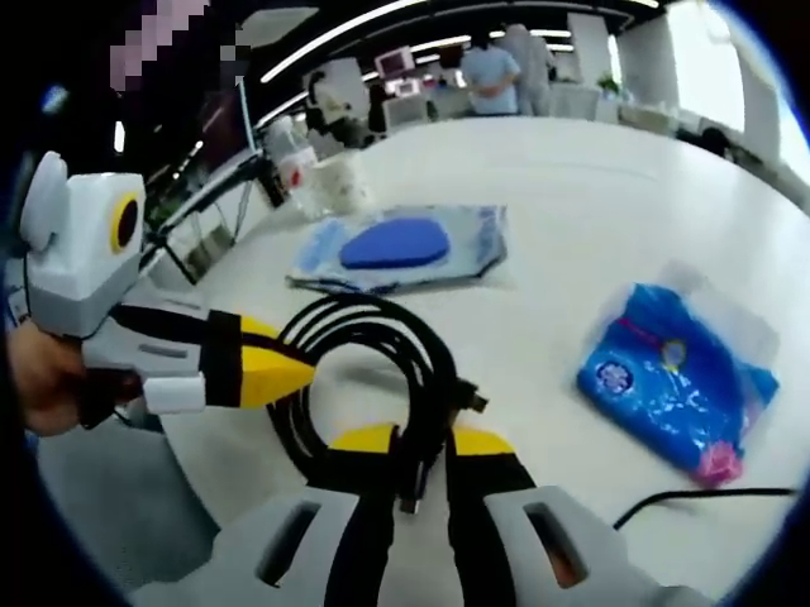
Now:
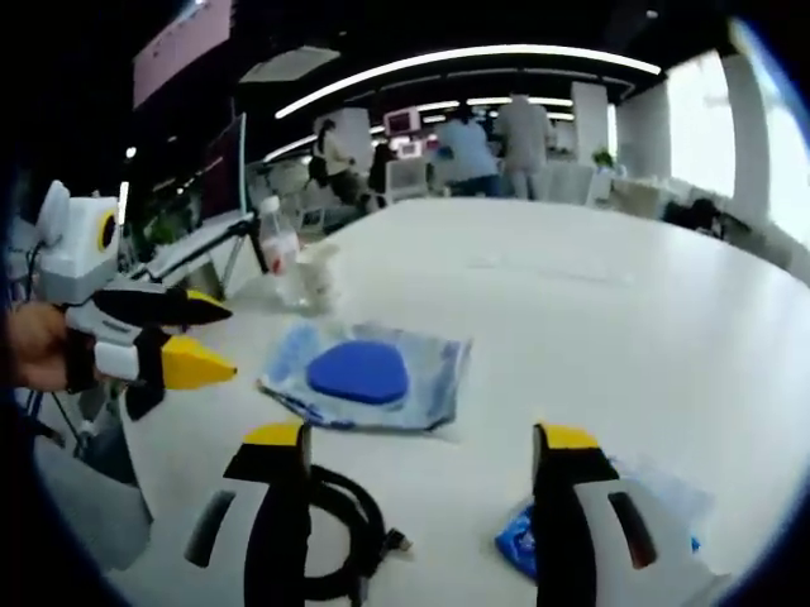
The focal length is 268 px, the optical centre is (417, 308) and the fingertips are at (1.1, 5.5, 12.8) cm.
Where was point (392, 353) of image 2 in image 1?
[428, 222]
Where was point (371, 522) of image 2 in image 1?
[435, 365]
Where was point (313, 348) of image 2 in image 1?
[343, 237]
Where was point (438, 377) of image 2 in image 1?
[479, 232]
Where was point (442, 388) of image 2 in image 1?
[486, 239]
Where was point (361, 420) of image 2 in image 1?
[404, 280]
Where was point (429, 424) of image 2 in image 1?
[479, 269]
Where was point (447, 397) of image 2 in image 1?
[493, 242]
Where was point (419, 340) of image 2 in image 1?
[453, 210]
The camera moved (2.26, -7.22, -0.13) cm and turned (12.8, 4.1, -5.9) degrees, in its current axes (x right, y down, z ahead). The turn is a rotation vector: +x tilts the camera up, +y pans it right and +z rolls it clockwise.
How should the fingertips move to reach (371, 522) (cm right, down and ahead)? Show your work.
In image 1: (435, 365)
Lens distortion: too large to triangulate
Estimated depth ≈ 13.3 cm
Right of the camera ≈ -3.1 cm
Down from the camera ≈ 14.2 cm
Offset = (right, down, depth) - fingertips = (-3.1, 14.2, 13.3) - (1.1, 5.5, 12.8) = (-4.2, 8.7, 0.5) cm
Is that point where the fingertips would close? no
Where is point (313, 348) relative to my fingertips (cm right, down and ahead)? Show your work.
In image 1: (343, 237)
Lens distortion: too large to triangulate
Estimated depth ≈ 29.6 cm
Right of the camera ≈ -12.3 cm
Down from the camera ≈ 4.7 cm
Offset = (right, down, depth) - fingertips = (-12.3, 4.7, 29.6) - (1.1, 5.5, 12.8) = (-13.4, -0.8, 16.8) cm
Is that point where the fingertips would close? no
